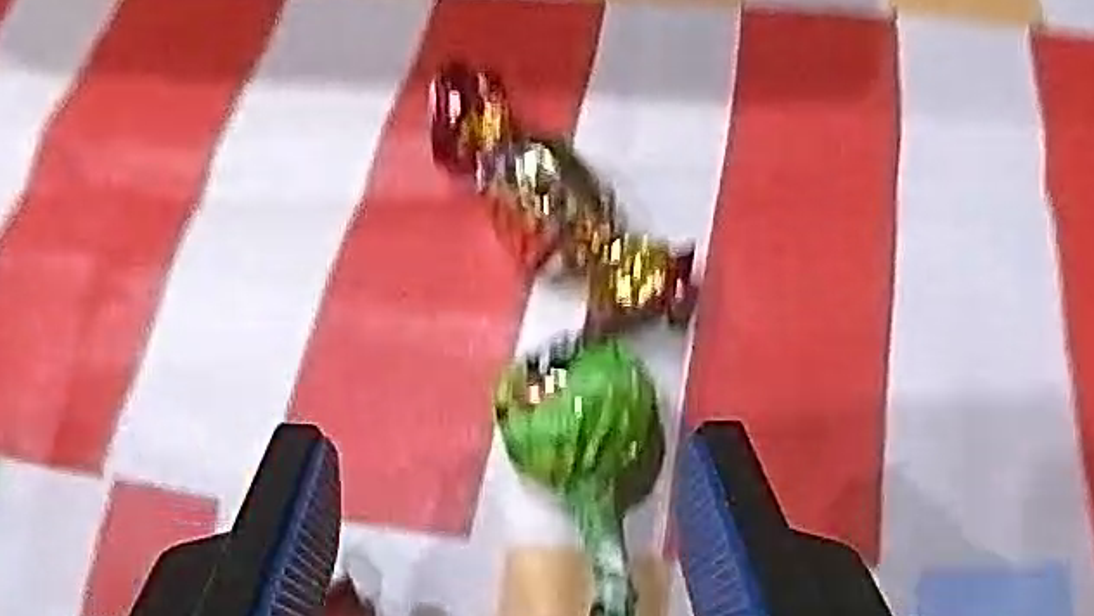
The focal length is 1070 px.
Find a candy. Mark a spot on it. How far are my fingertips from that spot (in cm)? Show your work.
Where the fingertips would meet: pixel (515, 459), depth ≈ 12.9 cm
Candy: pixel (554, 210), depth ≈ 18.3 cm
Ahead = object depth − fingertip depth = 18.3 − 12.9 = 5.4 cm
Right of the fingertips ≈ 0.7 cm
Down from the fingertips ≈ -2.9 cm
Distance = √(ahead² + right² + down²) = √(5.4² + 0.7² + (-2.9)²) = 6.2 cm
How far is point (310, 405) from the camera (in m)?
0.186
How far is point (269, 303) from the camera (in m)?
0.198
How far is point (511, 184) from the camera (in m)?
0.187
